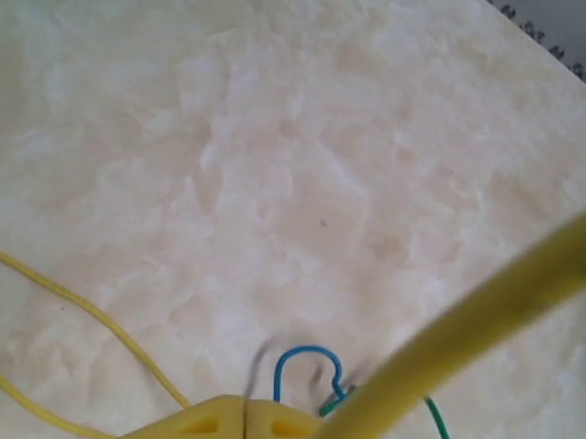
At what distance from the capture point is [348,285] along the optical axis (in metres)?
0.293

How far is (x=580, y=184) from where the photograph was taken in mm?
421

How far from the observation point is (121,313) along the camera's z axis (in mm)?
234

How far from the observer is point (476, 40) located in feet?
1.452

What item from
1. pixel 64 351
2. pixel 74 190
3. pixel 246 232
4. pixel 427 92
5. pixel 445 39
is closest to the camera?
pixel 64 351

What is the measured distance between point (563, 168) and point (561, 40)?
189mm

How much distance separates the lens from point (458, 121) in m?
0.391

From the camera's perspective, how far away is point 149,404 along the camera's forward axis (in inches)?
8.82

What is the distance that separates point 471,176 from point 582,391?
13.7 centimetres

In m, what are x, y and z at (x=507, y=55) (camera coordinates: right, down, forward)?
(0.161, -0.124, 0.452)

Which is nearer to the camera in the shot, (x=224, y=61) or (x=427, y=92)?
(x=224, y=61)

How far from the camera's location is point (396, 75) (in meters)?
0.382

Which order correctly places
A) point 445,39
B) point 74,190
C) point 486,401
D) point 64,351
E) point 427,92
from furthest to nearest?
1. point 445,39
2. point 427,92
3. point 486,401
4. point 74,190
5. point 64,351

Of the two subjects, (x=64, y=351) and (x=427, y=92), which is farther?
(x=427, y=92)

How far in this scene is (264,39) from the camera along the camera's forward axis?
0.341 meters

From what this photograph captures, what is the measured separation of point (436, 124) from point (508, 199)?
6.6cm

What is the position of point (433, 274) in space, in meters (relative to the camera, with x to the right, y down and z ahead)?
(0.075, 0.030, 0.322)

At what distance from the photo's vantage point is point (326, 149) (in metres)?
0.326

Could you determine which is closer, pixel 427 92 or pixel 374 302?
pixel 374 302

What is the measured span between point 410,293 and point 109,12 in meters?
0.216

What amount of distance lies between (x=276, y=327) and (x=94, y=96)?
140 mm

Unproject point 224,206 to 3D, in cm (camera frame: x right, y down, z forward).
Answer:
(-3.3, -0.6, 27.9)

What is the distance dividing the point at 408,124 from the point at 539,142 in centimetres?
11.6
